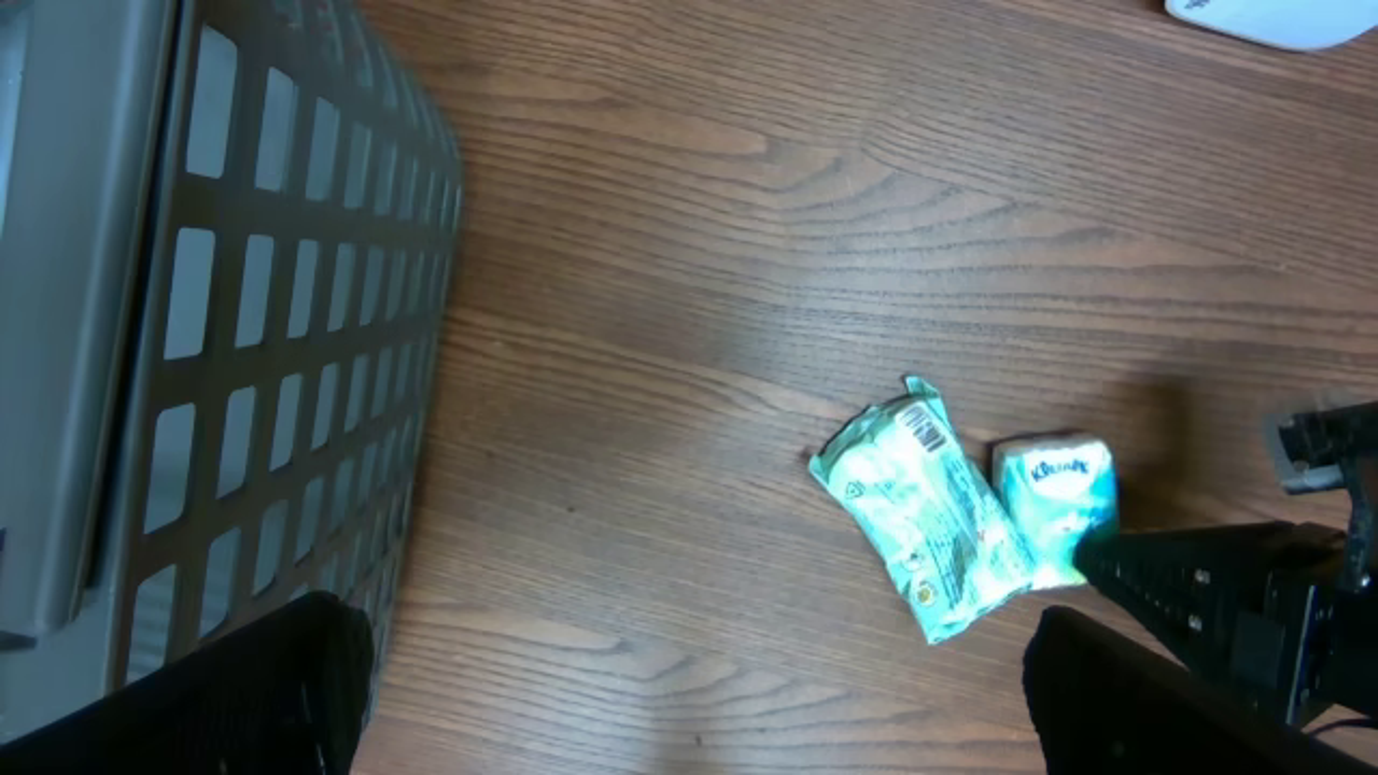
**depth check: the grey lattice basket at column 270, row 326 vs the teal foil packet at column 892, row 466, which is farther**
The teal foil packet.

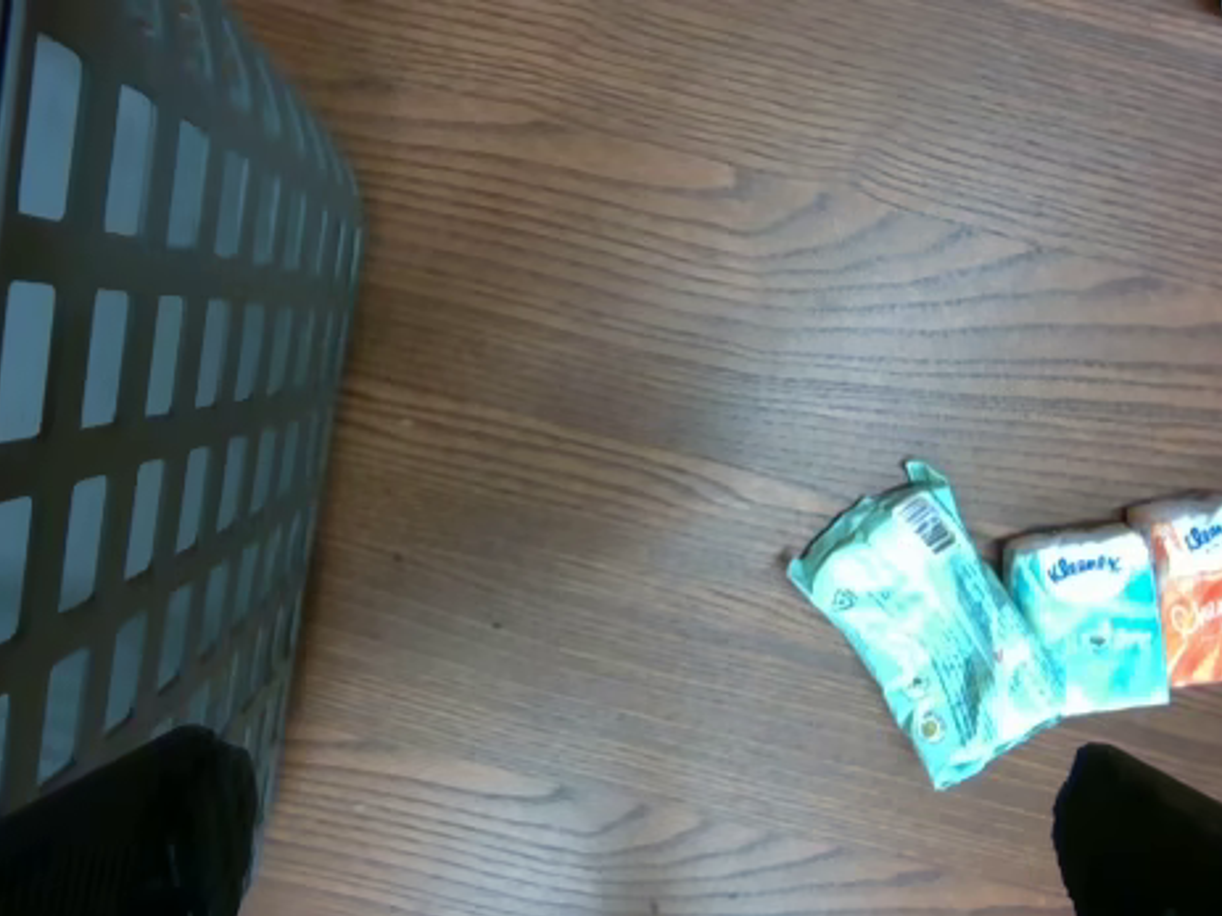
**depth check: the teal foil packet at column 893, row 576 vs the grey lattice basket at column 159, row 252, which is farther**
The teal foil packet.

